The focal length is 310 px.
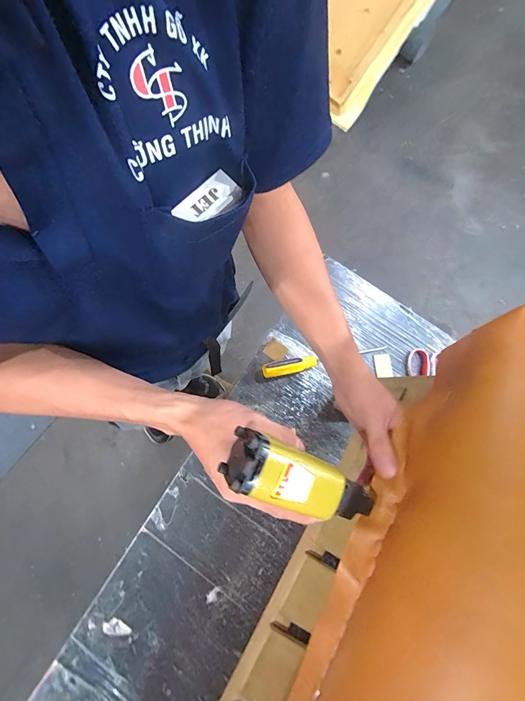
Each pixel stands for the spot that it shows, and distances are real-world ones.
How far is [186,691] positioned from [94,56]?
0.80 m

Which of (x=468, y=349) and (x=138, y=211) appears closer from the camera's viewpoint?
(x=138, y=211)

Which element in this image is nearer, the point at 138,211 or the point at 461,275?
the point at 138,211

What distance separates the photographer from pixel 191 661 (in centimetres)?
53.6

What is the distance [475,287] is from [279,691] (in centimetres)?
185.4

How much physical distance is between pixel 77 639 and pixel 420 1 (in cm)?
262.8

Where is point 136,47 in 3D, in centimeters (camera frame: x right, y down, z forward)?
(-6.0, -14.5, 15.0)

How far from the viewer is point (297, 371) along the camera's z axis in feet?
2.15

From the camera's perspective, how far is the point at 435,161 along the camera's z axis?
6.072 ft

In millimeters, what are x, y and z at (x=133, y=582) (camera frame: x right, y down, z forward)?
(-227, 409, 553)

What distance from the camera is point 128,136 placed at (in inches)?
6.65

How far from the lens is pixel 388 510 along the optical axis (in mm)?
289

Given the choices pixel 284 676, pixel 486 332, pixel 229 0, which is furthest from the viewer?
pixel 284 676

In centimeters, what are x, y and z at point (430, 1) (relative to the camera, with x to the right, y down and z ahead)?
(79.5, -165.2, 148.6)

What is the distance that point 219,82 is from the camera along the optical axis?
0.593 ft

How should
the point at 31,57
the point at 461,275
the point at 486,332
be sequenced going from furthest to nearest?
the point at 461,275 > the point at 486,332 > the point at 31,57

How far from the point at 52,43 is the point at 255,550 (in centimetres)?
68.3

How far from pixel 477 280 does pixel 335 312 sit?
1720mm

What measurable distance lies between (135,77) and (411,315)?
707 millimetres

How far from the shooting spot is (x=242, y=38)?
0.17 metres

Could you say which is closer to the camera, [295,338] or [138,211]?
[138,211]

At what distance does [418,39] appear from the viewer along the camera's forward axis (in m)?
1.58

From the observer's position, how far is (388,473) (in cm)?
29.3
